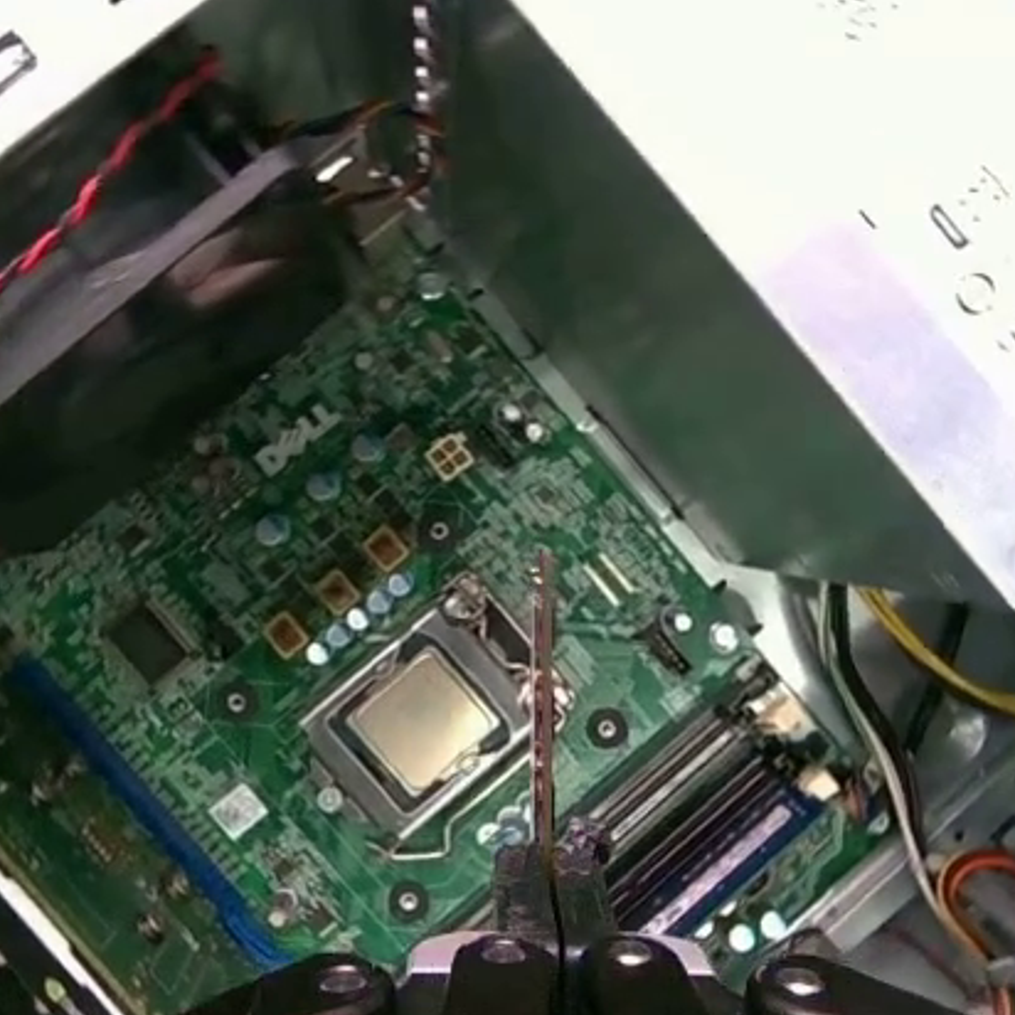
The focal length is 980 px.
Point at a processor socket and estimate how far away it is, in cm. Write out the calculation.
Position in the image: (427, 718)
Edge pixels: (343, 787), (526, 640)
Size in the image = √((526 − 343)² + (787 − 640)²) = 235 px
Actual size ≈ 6.5 cm
Distance = focal length × actual size ÷ size in the image = 980 × 6.5 ÷ 235 = 27.1 cm
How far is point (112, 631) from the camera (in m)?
0.272
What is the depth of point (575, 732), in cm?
28.3
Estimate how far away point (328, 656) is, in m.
0.277
